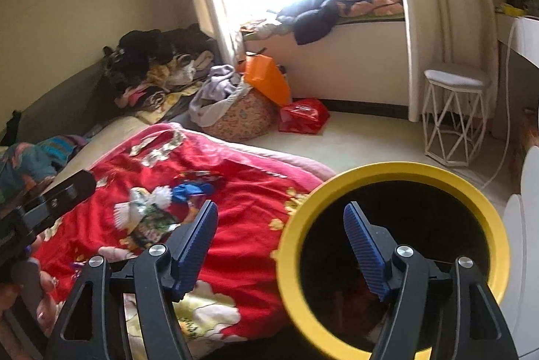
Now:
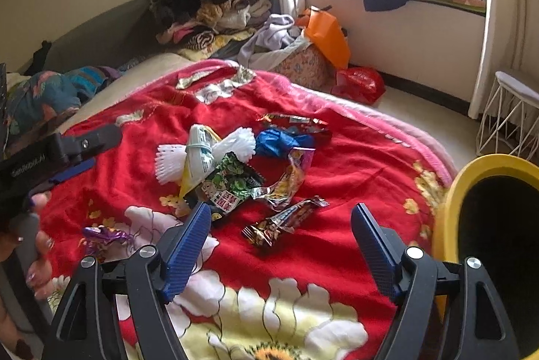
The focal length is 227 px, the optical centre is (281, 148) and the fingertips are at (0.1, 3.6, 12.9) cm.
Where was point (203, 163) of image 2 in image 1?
[138, 213]
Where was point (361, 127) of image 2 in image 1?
[250, 169]
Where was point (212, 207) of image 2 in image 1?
[146, 240]
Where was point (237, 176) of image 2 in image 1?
[161, 218]
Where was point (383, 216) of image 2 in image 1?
[251, 234]
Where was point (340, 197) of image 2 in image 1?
[225, 224]
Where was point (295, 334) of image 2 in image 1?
[188, 311]
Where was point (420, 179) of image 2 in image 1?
[290, 202]
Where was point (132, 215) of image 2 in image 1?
[102, 252]
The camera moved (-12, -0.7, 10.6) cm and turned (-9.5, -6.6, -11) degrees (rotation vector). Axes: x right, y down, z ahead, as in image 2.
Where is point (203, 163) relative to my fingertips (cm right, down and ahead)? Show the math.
Same point in image 1: (138, 213)
Lens distortion: too large to triangulate
Estimated depth ≈ 22.8 cm
Right of the camera ≈ -8.2 cm
Down from the camera ≈ 1.6 cm
From the fingertips = (right, down, depth) - fingertips = (-8.2, 1.6, 22.8) - (0.1, 3.6, 12.9) = (-8.3, -2.0, 9.9) cm
If I closed now, would that point be between the fingertips? no
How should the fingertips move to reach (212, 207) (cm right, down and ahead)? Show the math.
Same point in image 1: (146, 240)
Lens distortion: too large to triangulate
Estimated depth ≈ 21.1 cm
Right of the camera ≈ -6.8 cm
Down from the camera ≈ 5.9 cm
From the fingertips = (right, down, depth) - fingertips = (-6.8, 5.9, 21.1) - (0.1, 3.6, 12.9) = (-6.9, 2.3, 8.2) cm
If I closed now, would that point be between the fingertips? no
